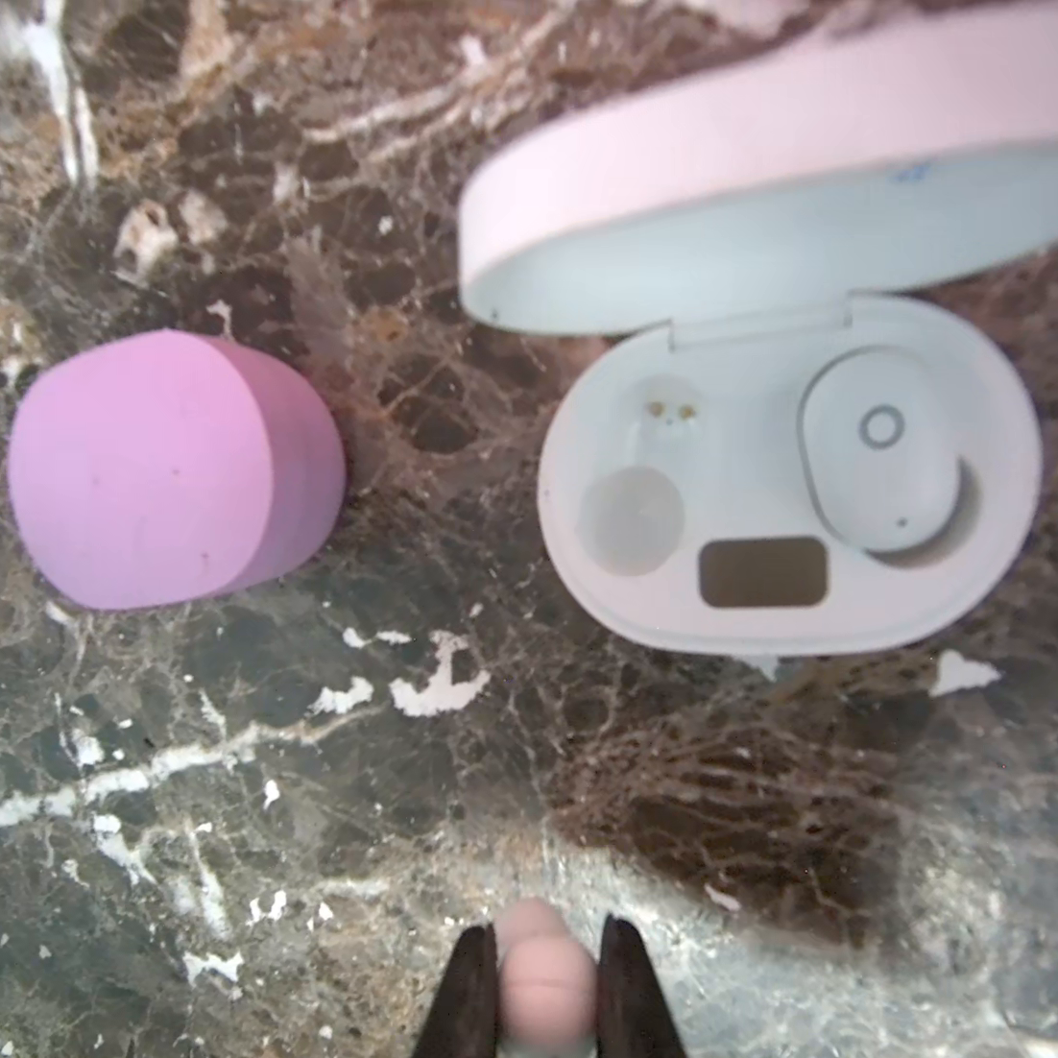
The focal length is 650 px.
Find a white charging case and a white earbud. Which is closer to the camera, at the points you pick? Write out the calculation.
White charging case: at (973, 94), depth ≈ 4.1 cm
White earbud: at (877, 434), depth ≈ 7.0 cm
Compare the depths: 4.1 < 7.0
Closer to the camera: white charging case
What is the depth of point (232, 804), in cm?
14.4
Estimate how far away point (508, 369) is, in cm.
10.8
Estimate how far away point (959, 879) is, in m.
0.098
